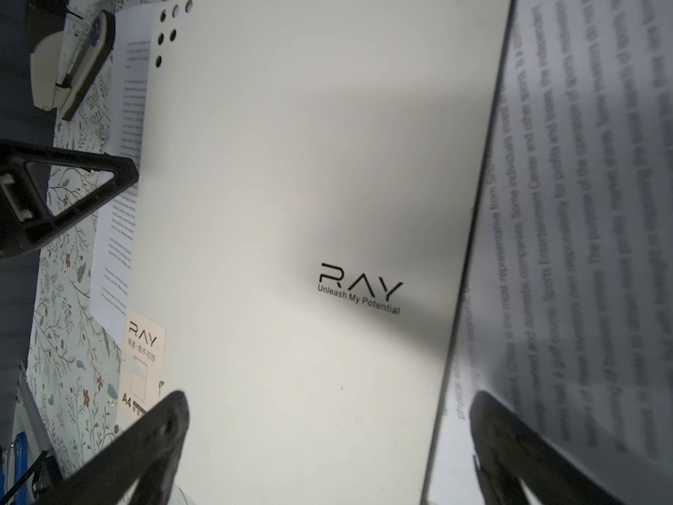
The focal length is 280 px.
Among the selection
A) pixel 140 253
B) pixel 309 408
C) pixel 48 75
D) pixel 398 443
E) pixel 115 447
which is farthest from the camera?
pixel 48 75

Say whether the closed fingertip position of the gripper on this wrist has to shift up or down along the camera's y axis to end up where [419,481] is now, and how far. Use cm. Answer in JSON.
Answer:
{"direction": "down", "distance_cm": 3.9}

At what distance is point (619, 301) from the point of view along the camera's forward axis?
87mm

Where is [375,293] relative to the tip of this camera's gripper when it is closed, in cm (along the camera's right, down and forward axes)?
(2.0, -3.1, 3.2)

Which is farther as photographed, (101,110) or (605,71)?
(101,110)

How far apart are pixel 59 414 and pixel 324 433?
442 mm

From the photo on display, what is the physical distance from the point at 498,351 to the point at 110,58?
1.386 feet

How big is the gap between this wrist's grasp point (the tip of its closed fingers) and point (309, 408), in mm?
58

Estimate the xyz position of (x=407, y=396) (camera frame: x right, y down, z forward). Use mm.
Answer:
(30, 56, 120)

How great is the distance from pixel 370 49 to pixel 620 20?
8.6cm

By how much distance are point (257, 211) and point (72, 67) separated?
13.26 inches

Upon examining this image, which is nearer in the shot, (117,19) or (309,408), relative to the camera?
(309,408)

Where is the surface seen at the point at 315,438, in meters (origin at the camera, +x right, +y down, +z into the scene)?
(-0.011, 0.088, 0.145)

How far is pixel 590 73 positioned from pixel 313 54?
0.386ft

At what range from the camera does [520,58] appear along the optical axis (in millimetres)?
100

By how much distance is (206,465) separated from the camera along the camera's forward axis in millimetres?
193

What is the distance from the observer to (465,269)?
0.360 feet

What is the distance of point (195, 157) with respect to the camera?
0.198 m

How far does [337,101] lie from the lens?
5.48 inches

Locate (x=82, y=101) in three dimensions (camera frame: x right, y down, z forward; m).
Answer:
(-0.313, -0.174, 0.338)

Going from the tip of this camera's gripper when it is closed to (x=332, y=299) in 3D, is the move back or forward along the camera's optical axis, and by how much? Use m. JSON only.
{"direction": "forward", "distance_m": 0.044}

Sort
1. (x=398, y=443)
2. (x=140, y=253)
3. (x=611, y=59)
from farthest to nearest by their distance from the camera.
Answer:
(x=140, y=253), (x=398, y=443), (x=611, y=59)

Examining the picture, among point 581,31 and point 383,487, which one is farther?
point 383,487

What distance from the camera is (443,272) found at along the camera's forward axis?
11.3 centimetres

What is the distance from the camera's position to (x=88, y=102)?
0.327m

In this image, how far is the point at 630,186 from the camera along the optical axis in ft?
0.282

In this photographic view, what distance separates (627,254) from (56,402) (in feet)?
1.913
